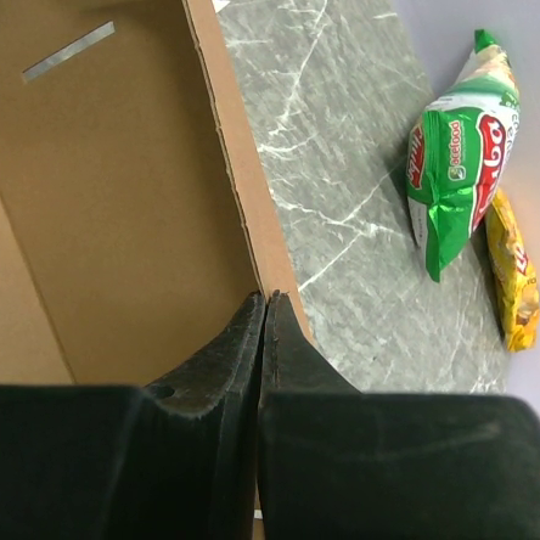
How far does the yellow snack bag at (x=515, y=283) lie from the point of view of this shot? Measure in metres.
Around 0.613 metres.
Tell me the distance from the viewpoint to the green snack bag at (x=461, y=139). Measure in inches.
Around 16.5 inches.
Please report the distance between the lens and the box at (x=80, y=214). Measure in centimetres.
19.6 centimetres or so.
